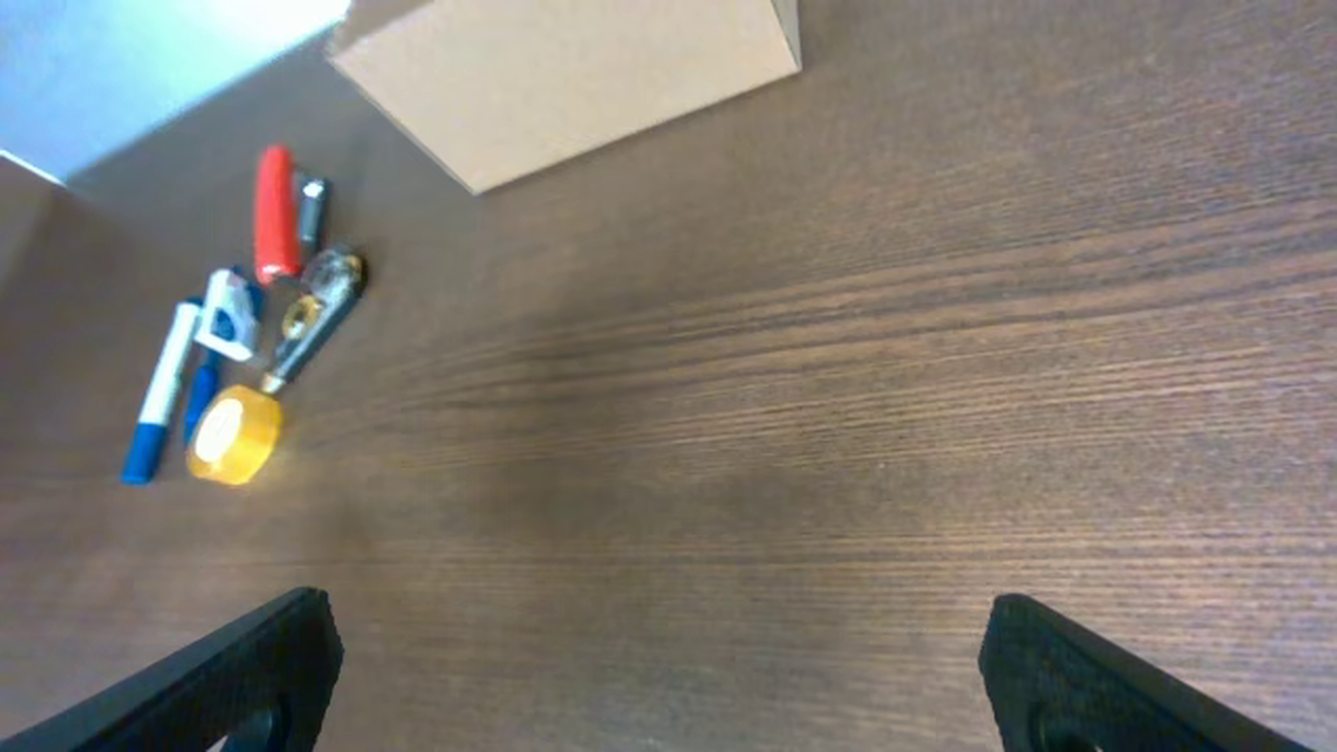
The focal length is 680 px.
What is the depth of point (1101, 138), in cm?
22.7
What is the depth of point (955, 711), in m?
0.18
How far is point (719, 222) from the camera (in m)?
0.29
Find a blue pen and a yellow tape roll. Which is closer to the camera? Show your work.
Blue pen: pixel (163, 387), depth ≈ 45.5 cm
Yellow tape roll: pixel (235, 441), depth ≈ 37.8 cm
Comparison: 37.8 < 45.5
Answer: yellow tape roll
